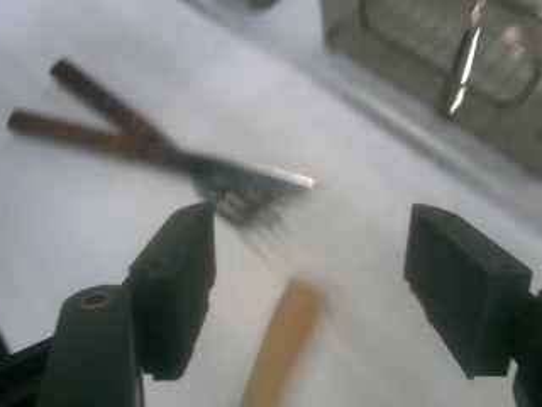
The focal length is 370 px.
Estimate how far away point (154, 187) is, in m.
0.21
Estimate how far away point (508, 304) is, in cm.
6.8
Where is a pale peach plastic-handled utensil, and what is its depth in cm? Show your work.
Pixel: (297, 314)
Edges: (264, 339), (297, 356)
Apparent size = sqrt((297 - 264)**2 + (356 - 339)**2) = 37 px
Actual size ~ 1.7 cm
Distance from the camera = focal length * actual size / apparent size = 370 * 1.7 / 37 = 17.0 cm
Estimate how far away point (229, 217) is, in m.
0.20
